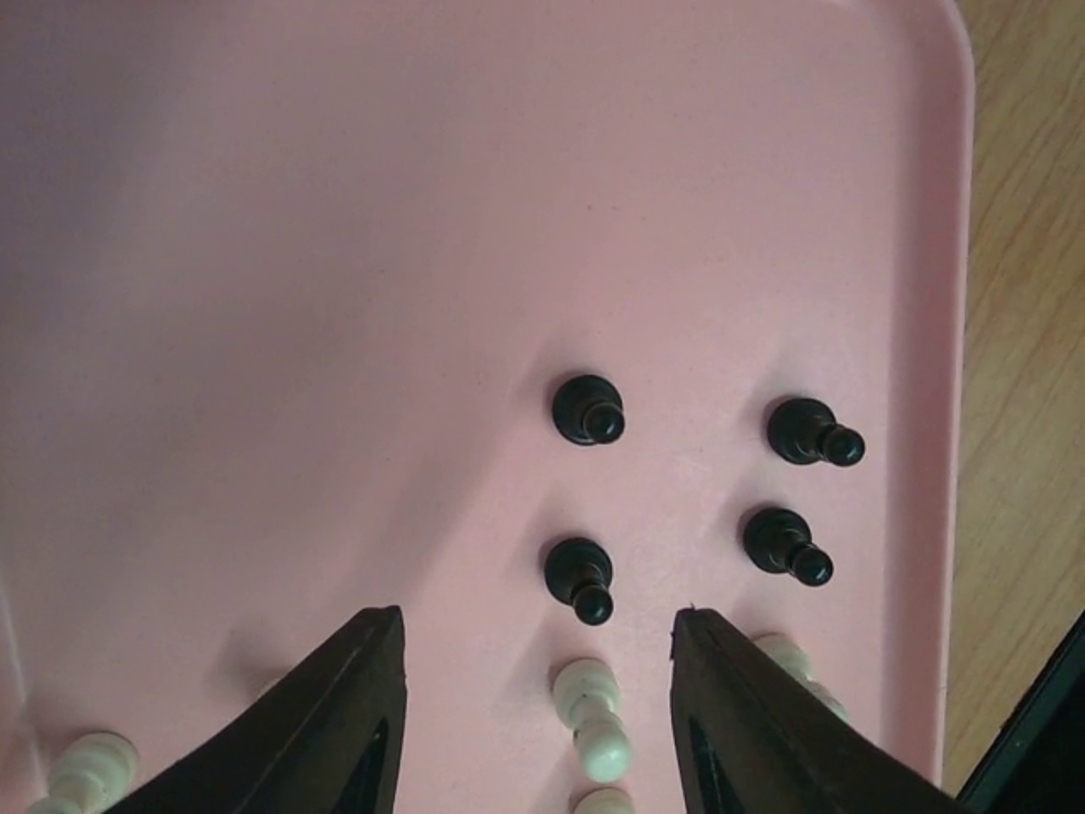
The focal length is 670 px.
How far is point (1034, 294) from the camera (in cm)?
16.1
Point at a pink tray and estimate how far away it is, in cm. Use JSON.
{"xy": [314, 241], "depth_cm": 13.8}
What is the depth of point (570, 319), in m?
0.147
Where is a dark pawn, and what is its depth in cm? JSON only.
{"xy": [804, 431], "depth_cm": 14.8}
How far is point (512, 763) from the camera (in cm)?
16.1
